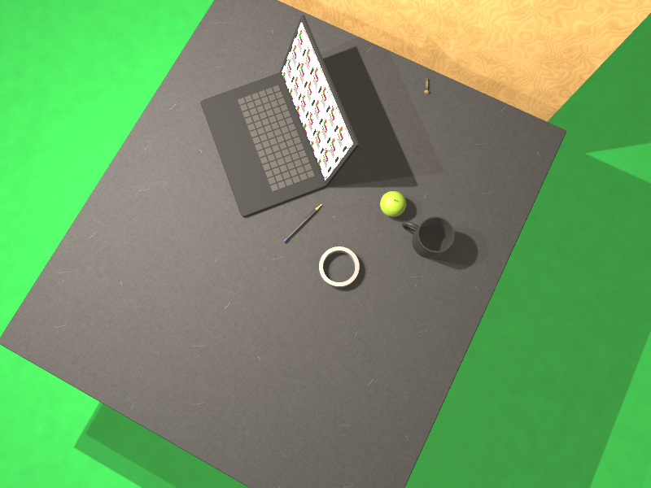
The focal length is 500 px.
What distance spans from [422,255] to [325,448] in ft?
1.611

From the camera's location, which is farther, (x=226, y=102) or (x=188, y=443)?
(x=226, y=102)

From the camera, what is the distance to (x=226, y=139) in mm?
1246

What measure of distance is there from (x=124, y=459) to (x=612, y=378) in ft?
5.968

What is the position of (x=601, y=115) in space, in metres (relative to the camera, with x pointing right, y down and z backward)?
(1.140, -0.532, -2.048)

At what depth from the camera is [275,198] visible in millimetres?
1213

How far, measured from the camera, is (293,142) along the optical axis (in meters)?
1.240

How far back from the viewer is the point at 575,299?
1898 mm

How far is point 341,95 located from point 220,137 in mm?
327

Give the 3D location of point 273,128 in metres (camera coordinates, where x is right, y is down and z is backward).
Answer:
(-0.132, -0.290, -1.248)

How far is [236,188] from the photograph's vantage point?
122.0 centimetres

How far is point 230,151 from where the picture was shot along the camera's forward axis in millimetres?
1239

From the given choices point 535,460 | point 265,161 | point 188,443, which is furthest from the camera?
point 535,460

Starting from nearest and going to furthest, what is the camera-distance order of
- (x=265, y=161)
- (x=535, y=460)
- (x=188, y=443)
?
(x=188, y=443) → (x=265, y=161) → (x=535, y=460)

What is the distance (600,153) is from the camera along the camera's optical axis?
2.015m

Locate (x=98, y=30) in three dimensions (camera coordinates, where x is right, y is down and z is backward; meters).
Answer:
(-0.992, -0.932, -2.166)

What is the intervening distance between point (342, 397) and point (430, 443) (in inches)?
33.26

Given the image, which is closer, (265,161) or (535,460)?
(265,161)

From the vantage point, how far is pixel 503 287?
6.274ft

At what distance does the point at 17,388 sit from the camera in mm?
1867

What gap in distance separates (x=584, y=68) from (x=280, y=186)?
2.870ft

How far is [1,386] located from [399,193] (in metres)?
1.692
